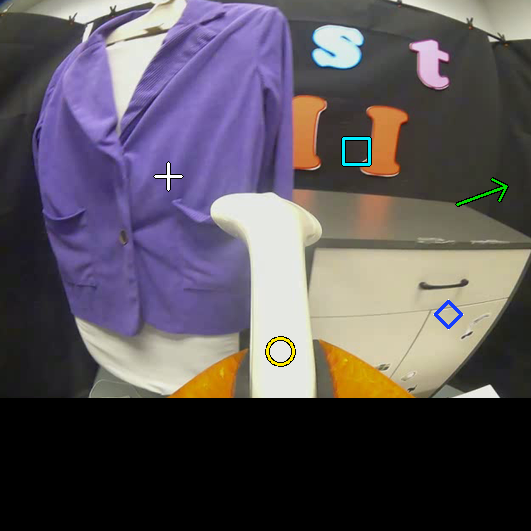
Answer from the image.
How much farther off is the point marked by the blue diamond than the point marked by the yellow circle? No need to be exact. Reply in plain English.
The point marked by the blue diamond is farther by 35 cm.
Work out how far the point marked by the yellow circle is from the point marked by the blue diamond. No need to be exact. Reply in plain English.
It's about 56 cm.
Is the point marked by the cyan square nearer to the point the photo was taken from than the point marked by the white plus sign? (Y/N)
N.
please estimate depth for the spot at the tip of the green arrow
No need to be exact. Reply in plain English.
Maybe 89 cm.
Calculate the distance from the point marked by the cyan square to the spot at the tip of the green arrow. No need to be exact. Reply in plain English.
My estimate is 73 cm.
